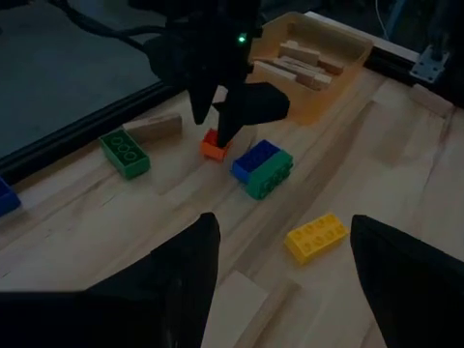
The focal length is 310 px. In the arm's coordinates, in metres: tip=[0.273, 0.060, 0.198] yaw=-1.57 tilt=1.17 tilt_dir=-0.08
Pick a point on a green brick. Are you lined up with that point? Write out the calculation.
Green brick: pixel (126, 155)
Going straight down, the gripper lands: below the picture
Offset right in the picture ≈ -0.140 m
Offset up in the picture ≈ 0.217 m
Picture right, in the arm's axes = (cos(yaw), sin(yaw)) = (cos(-1.57), sin(-1.57)) = (0.001, -1.000)
Picture up, in the arm's axes = (-sin(yaw), cos(yaw)) = (1.000, 0.001)
Move = offset right × picture right + offset up × picture up = -0.140 × (0.001, -1.000) + 0.217 × (1.000, 0.001) = (0.217, 0.140) m
Goal = tip + move = (0.273, 0.060) + (0.217, 0.140) = (0.490, 0.200) m
Distance to move = √(0.217² + 0.140²) = 0.258 m
Lined up (within 0.02 m)? 0.258 ≥ 0.02, so no
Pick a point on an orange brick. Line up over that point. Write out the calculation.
Orange brick: pixel (212, 151)
Going straight down, the gripper lands: below the picture
Offset right in the picture ≈ -0.043 m
Offset up in the picture ≈ 0.248 m
Picture right, in the arm's axes = (cos(yaw), sin(yaw)) = (cos(-1.57), sin(-1.57)) = (0.001, -1.000)
Picture up, in the arm's axes = (-sin(yaw), cos(yaw)) = (1.000, 0.001)
Move = offset right × picture right + offset up × picture up = -0.043 × (0.001, -1.000) + 0.248 × (1.000, 0.001) = (0.248, 0.043) m
Goal = tip + move = (0.273, 0.060) + (0.248, 0.043) = (0.521, 0.103) m
Distance to move = √(0.248² + 0.043²) = 0.252 m
Already lined up (within 0.02 m)? 0.252 ≥ 0.02, so no
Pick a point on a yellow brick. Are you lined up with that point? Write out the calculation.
Yellow brick: pixel (312, 238)
Going straight down, the gripper lands: below the picture
Offset right in the picture ≈ 0.076 m
Offset up in the picture ≈ 0.128 m
Picture right, in the arm's axes = (cos(yaw), sin(yaw)) = (cos(-1.57), sin(-1.57)) = (0.001, -1.000)
Picture up, in the arm's axes = (-sin(yaw), cos(yaw)) = (1.000, 0.001)
Move = offset right × picture right + offset up × picture up = 0.076 × (0.001, -1.000) + 0.128 × (1.000, 0.001) = (0.128, -0.076) m
Goal = tip + move = (0.273, 0.060) + (0.128, -0.076) = (0.401, -0.016) m
Distance to move = √(0.128² + (-0.076)²) = 0.149 m
Lined up (within 0.02 m)? 0.149 ≥ 0.02, so no
